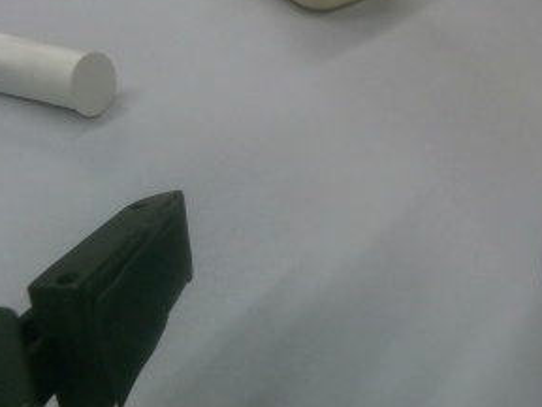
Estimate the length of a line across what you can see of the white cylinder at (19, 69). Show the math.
True span ~ 2.3 cm
Edges: (14, 95), (25, 40)
Apparent span = sqrt((25 - 14)**2 + (95 - 40)**2) = 56 px
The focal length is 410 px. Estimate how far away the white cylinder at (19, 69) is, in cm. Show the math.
Depth = focal length * true span / apparent span = 410 * 2.3 / 56 = 16.8 cm
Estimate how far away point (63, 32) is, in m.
0.208
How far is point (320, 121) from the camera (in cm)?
18.5
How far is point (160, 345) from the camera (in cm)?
11.9
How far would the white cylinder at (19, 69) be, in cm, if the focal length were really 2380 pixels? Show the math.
Depth = focal length * true span / apparent span = 2380 * 2.3 / 56 = 97.8 cm
